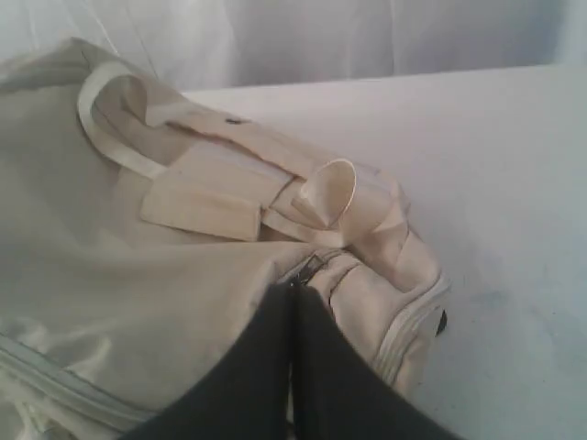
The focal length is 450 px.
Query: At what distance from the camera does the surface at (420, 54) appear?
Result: 0.683 metres.
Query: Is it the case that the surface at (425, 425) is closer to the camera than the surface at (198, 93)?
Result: Yes.
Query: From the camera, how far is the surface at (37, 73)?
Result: 0.423 metres.
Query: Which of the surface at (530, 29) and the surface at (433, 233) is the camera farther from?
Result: The surface at (530, 29).
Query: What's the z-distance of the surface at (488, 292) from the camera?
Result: 0.404 metres.
